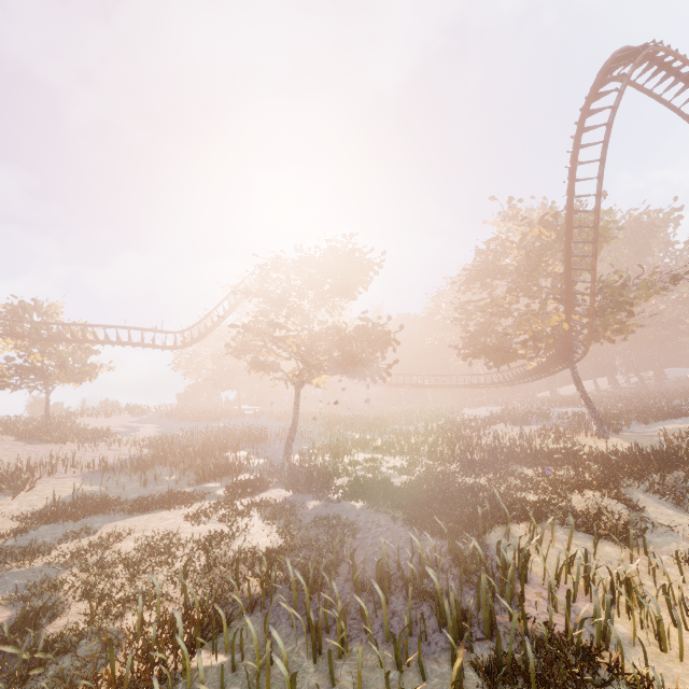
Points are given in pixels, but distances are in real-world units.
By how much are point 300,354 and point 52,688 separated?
55.1 feet

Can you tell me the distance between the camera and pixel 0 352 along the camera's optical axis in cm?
2728

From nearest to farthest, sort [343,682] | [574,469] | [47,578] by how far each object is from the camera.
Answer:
[343,682]
[47,578]
[574,469]

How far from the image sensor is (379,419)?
4119 centimetres

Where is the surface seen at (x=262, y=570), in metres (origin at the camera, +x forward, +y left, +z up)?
(9.30, 2.22, -6.09)

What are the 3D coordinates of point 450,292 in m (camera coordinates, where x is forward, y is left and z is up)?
(63.84, -19.65, 9.68)

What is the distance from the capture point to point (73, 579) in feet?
32.7

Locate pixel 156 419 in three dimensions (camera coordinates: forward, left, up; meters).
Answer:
(44.19, 24.10, -9.60)

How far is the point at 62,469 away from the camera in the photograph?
22.5 meters

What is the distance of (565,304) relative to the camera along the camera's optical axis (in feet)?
79.3

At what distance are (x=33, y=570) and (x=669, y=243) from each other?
371 feet

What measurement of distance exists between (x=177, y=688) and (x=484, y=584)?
228 inches

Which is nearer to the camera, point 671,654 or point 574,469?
point 671,654

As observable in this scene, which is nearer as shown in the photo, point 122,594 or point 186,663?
point 186,663

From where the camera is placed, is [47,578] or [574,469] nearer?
[47,578]

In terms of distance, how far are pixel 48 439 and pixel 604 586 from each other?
37735 millimetres

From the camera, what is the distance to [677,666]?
20.1 feet

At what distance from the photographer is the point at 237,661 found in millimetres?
6426

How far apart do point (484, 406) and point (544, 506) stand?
153 feet

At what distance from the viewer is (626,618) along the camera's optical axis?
25.4 feet

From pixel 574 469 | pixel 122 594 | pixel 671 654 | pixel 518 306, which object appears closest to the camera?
pixel 671 654

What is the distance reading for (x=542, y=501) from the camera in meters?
14.0

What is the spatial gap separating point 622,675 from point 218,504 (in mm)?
15069
